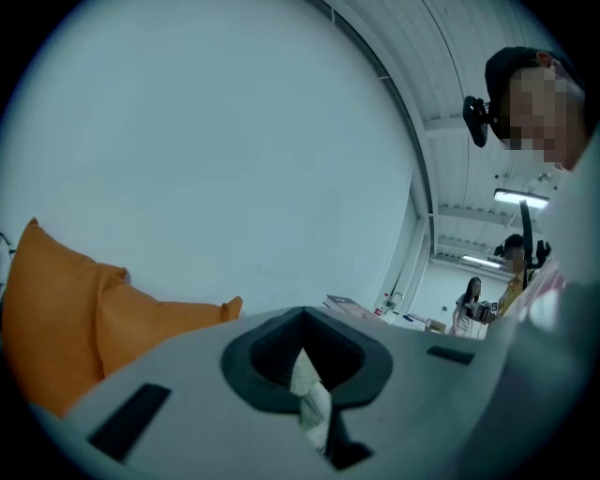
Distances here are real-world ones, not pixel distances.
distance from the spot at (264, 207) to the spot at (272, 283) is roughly 0.277 metres
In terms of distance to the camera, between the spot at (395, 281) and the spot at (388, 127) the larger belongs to the spot at (395, 281).
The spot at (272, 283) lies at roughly 0.513 metres from the camera.
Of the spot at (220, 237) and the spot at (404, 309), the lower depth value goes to the spot at (220, 237).
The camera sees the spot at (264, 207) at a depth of 0.453 metres.
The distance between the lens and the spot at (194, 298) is 0.367 metres.
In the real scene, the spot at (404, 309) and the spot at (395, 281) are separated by 1.077 metres, point to point.
